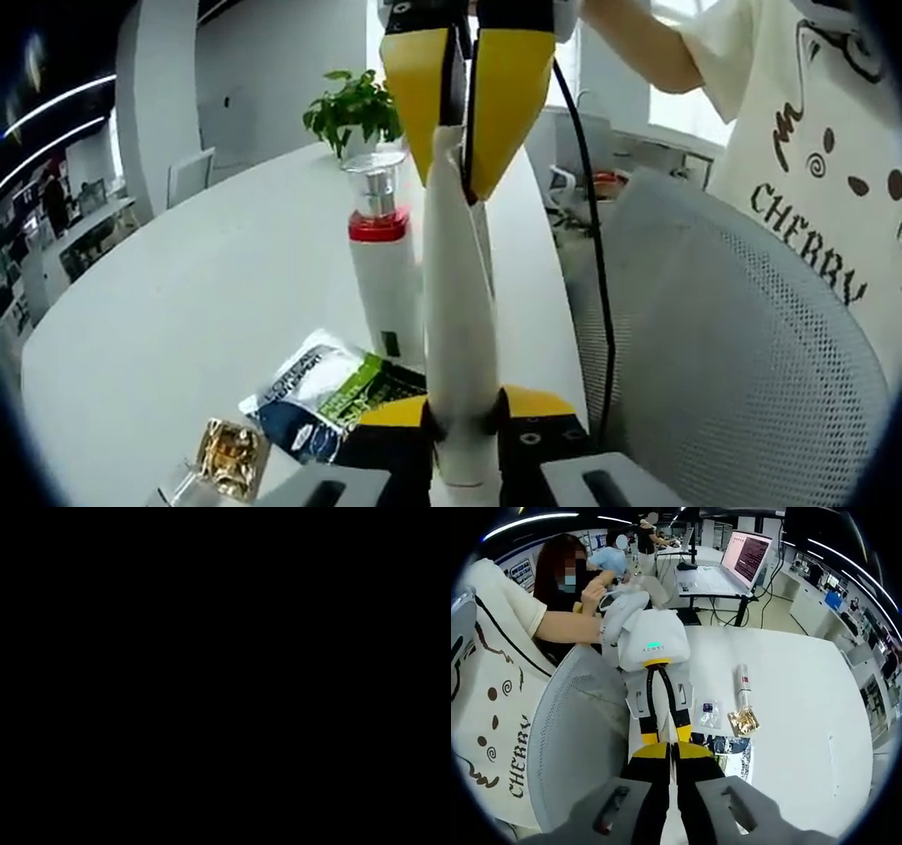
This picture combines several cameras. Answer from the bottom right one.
Input: Please tell me the depth of the small white tube at [742, 680] as seen from the camera.
[A] 2 inches
[B] 13 inches
[C] 4 inches
[D] 7 inches
Output: [B] 13 inches
Input: Please tell me the depth of pixel [582, 624] as seen from the camera.
[A] 71 inches
[B] 10 inches
[C] 37 inches
[D] 19 inches
Output: [B] 10 inches
Input: Please tell me the depth of pixel [756, 680] as seen from the camera.
[A] 4 inches
[B] 6 inches
[C] 9 inches
[D] 15 inches
Output: [D] 15 inches
Input: Please tell me the depth of pixel [680, 624] as seen from the camera.
[A] 3 inches
[B] 5 inches
Output: [B] 5 inches
Input: Please tell me the depth of pixel [754, 612] as seen from the camera.
[A] 78 inches
[B] 54 inches
Output: [A] 78 inches
